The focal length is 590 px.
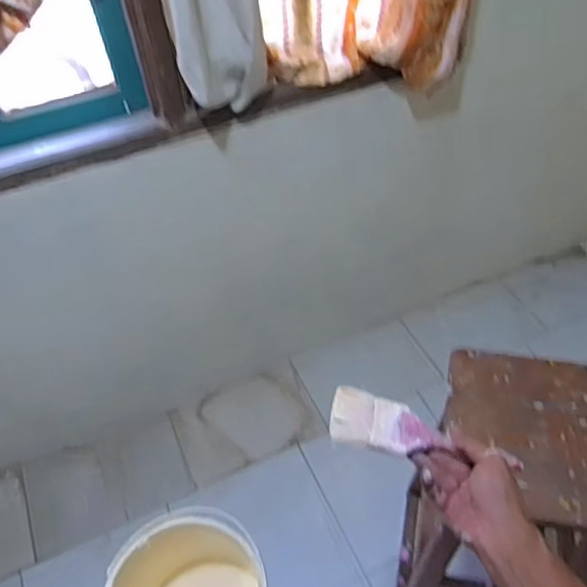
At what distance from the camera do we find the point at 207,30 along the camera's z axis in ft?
3.303

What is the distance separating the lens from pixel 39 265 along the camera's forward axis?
1.401 meters

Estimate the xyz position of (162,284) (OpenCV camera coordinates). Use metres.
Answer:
(-0.347, -0.022, 1.547)

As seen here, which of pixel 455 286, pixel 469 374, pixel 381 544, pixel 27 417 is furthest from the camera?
pixel 455 286

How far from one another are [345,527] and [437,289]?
2.330 feet

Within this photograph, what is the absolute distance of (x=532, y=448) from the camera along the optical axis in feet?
2.837

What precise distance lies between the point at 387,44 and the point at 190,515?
35.72 inches

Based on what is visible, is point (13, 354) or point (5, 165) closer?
point (5, 165)

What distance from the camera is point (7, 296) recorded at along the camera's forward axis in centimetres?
139.5

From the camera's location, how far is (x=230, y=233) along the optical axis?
1.532m

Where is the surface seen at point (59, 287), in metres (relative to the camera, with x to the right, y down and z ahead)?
(-0.577, -0.013, 1.446)

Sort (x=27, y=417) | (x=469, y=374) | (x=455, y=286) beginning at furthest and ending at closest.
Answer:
(x=455, y=286)
(x=27, y=417)
(x=469, y=374)

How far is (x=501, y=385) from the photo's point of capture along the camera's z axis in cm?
92.6

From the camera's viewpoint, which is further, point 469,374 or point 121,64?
point 121,64

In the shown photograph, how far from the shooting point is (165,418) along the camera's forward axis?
1619 millimetres

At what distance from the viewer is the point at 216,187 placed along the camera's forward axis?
4.825 feet

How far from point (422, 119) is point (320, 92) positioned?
25.5 centimetres

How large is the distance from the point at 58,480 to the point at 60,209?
707mm

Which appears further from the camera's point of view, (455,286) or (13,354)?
(455,286)

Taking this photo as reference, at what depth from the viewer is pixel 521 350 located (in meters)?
1.682

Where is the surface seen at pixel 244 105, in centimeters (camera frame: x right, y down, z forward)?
(-9.2, -35.3, 111.6)

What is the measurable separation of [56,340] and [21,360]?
95 millimetres

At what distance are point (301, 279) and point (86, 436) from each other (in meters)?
0.716
